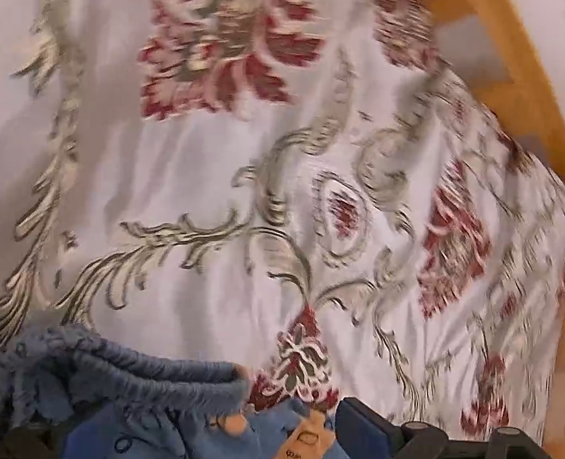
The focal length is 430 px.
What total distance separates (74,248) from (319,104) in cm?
20.1

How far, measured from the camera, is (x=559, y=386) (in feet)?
2.14

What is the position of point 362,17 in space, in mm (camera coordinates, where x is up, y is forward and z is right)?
(205, 367, 80)

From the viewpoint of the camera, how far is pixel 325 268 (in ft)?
1.06

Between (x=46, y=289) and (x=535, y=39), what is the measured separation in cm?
70.1

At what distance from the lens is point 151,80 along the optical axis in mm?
197

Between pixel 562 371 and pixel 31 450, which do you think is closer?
pixel 31 450

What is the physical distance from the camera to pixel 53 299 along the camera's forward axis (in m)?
0.17

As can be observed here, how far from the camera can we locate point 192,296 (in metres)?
0.23

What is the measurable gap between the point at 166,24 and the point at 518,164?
0.58m

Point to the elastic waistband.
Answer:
[160, 380]

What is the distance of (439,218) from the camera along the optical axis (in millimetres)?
435

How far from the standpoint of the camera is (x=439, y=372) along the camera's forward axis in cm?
47.2

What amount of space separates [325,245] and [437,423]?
28.6 centimetres

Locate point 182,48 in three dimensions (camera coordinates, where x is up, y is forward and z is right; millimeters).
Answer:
(95, 201, -48)

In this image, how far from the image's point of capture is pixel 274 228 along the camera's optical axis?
29.0 cm

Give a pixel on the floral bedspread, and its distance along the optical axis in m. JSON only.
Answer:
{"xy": [51, 134], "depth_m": 0.130}

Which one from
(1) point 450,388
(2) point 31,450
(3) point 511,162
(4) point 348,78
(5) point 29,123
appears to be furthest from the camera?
(3) point 511,162

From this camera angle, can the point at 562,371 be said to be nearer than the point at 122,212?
No
